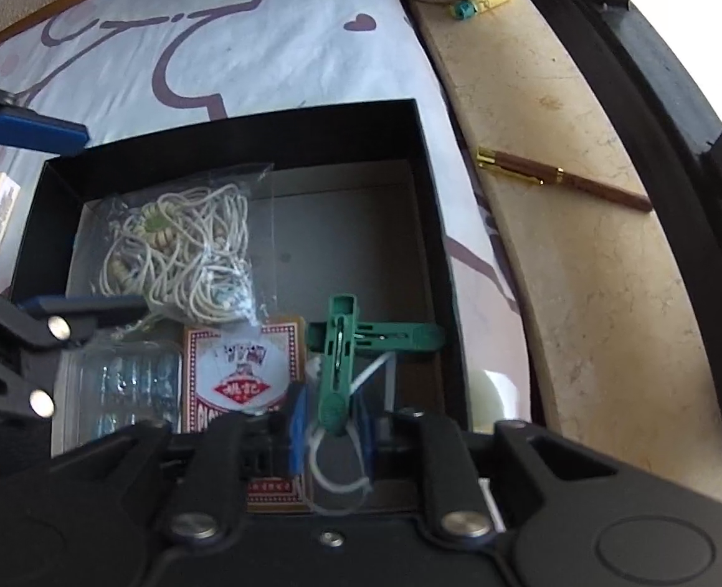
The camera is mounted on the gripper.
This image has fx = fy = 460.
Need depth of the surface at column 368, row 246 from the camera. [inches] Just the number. 9.4
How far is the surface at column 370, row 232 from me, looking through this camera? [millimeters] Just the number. 241
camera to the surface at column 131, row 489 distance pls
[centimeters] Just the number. 6.1
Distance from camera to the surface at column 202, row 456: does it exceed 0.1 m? No.
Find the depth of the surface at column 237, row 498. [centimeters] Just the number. 6.2
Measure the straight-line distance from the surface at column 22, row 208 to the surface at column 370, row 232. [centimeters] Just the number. 26.0
